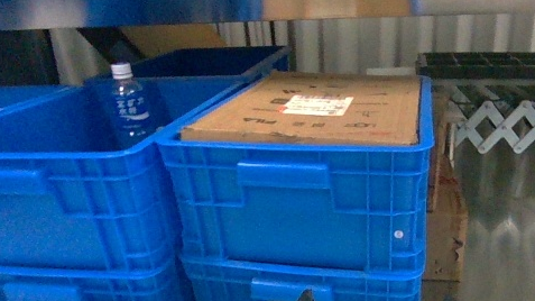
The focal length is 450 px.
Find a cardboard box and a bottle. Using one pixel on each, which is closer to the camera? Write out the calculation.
Cardboard box: pixel (291, 108), depth: about 66.9 cm
Bottle: pixel (134, 121), depth: about 80.2 cm
Comparison: 66.9 < 80.2
Closer to the camera: cardboard box
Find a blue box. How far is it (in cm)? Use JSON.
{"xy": [303, 206], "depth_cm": 52.5}
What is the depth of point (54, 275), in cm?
56.7
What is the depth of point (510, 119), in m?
1.24
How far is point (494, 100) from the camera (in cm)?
123.0
